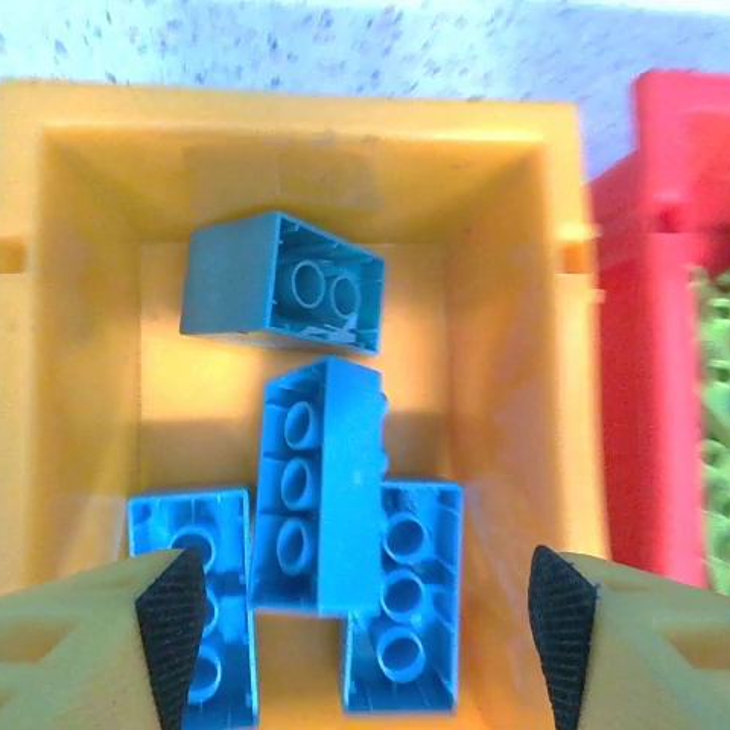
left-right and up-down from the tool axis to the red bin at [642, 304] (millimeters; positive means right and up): 59, 26
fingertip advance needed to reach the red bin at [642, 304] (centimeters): 5.4
